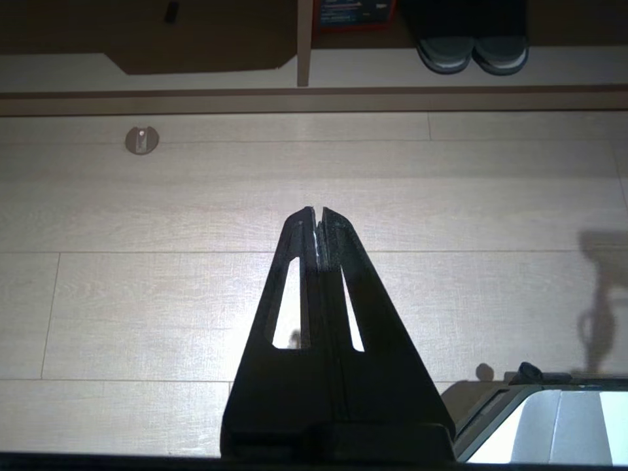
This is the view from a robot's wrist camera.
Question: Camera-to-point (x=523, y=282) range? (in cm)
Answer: 69.0 centimetres.

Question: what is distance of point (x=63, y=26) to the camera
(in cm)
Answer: 68.8 centimetres.

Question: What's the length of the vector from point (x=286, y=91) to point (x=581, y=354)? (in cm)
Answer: 60.4 centimetres.

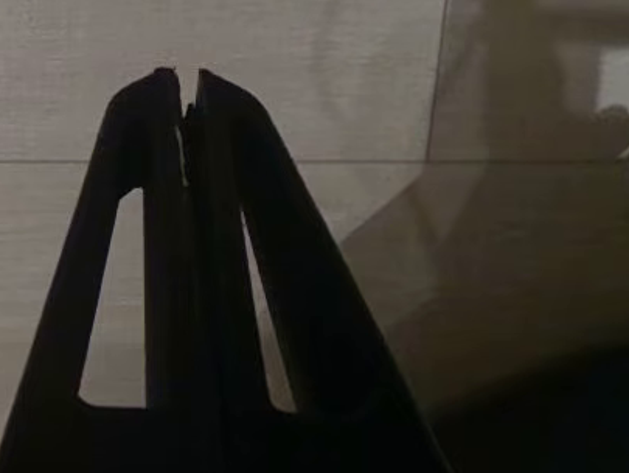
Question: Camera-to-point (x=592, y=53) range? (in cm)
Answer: 48.4 centimetres.

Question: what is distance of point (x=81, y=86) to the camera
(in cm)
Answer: 44.5 centimetres.

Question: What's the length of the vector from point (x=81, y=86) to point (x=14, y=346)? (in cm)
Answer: 14.2 centimetres.

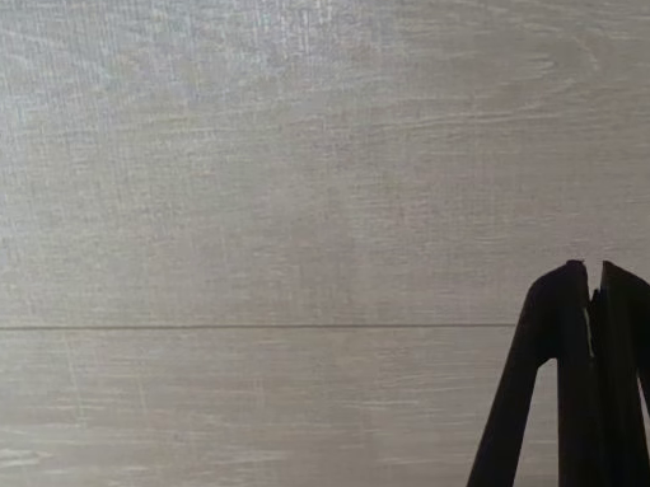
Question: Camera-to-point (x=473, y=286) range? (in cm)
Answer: 44.9 centimetres.

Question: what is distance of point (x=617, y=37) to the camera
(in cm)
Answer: 39.4 centimetres.

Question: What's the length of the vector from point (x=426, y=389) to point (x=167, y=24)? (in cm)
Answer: 23.3 centimetres.

